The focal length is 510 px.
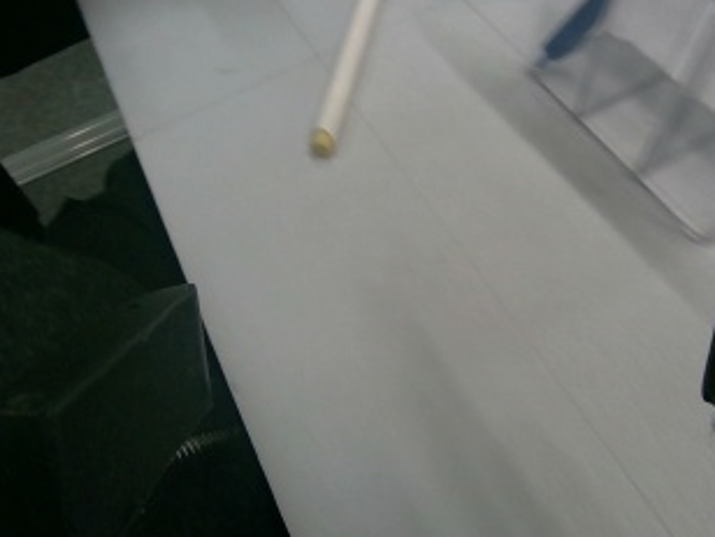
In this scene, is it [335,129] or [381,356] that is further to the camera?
[335,129]

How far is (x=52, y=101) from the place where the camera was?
107.9 cm

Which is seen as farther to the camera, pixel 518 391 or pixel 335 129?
pixel 335 129

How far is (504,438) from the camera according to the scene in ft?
0.58

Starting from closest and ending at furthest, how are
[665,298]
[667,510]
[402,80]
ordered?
[667,510] < [665,298] < [402,80]

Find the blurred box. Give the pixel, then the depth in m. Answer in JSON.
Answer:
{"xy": [672, 142], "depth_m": 0.222}

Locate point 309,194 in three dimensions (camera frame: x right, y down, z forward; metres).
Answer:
(-0.022, -0.035, 0.240)

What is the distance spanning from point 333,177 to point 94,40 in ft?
0.61

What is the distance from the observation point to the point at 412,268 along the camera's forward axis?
0.21 metres

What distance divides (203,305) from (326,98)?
121mm

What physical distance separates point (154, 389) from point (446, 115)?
21.2cm

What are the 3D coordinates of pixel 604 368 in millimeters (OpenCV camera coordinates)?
(93, 38, 181)

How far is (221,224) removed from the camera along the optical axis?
0.787 feet

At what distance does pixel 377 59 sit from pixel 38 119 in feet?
3.39

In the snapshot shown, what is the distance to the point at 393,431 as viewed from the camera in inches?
7.27

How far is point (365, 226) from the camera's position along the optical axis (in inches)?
8.94

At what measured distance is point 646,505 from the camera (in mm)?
159

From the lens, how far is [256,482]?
19.0 centimetres
